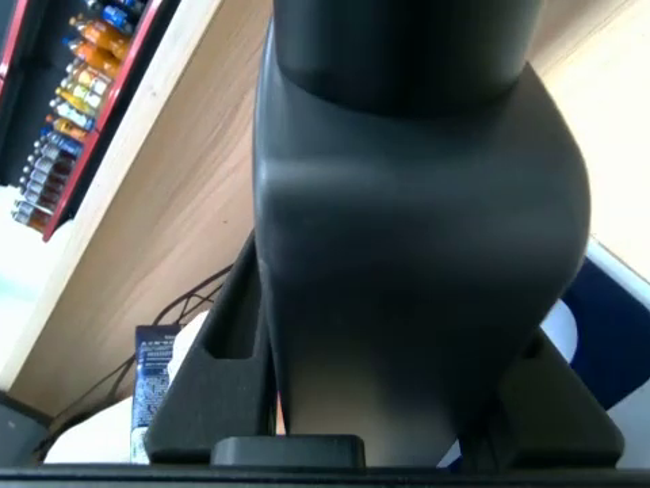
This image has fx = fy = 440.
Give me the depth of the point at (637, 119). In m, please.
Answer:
0.192 meters
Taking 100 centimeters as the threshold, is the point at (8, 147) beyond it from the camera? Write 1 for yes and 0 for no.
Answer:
1
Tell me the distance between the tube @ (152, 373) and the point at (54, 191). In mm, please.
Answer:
2035 millimeters
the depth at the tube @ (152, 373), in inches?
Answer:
15.6 inches
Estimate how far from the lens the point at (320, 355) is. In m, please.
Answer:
0.065 meters
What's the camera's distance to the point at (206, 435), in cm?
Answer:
6.8 centimeters
